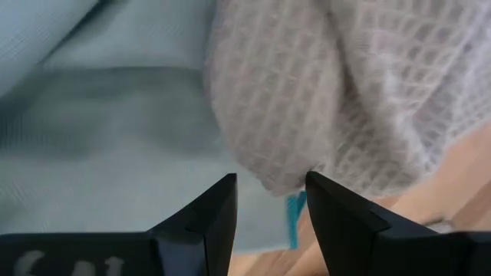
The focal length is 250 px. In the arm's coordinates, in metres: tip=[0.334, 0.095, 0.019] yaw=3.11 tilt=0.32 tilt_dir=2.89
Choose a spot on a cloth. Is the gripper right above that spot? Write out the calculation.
Cloth: pixel (115, 152)
Spot straight below the gripper: (269, 181)
Offset right in the picture ≈ -0.063 m
Offset up in the picture ≈ 0.013 m
Picture right, in the arm's axes = (cos(yaw), sin(yaw)) = (cos(3.11), sin(3.11)) = (-1.000, 0.032)
Picture up, in the arm's axes = (-sin(yaw), cos(yaw)) = (-0.032, -1.000)
Move = offset right × picture right + offset up × picture up = -0.063 × (-1.000, 0.032) + 0.013 × (-0.032, -1.000) = (0.063, -0.015) m
Target = tip + move = (0.334, 0.095) + (0.063, -0.015) = (0.397, 0.080) m
Distance to move = √(0.063² + (-0.015)²) = 0.065 m
Lined up (within 0.02 m)? 0.065 ≥ 0.02, so no
